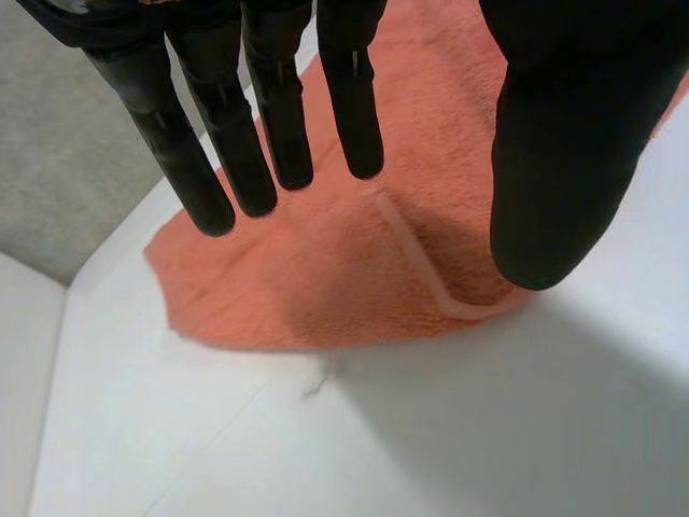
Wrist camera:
farther from lens, the point at [33, 339] or the point at [62, 209]	The point at [62, 209].
the point at [65, 154] camera depth	60.3 cm.
the point at [37, 145] distance to camera	58.4 cm.
range to the point at [112, 151]	62.8 cm.
camera depth of the point at [658, 414]	15.6 cm.
measured distance the point at [658, 414] to the point at [37, 145]	72.8 cm.
line length the point at [62, 209] to the point at [65, 154]	8.3 cm.
depth of the point at [8, 369]	44.5 cm.
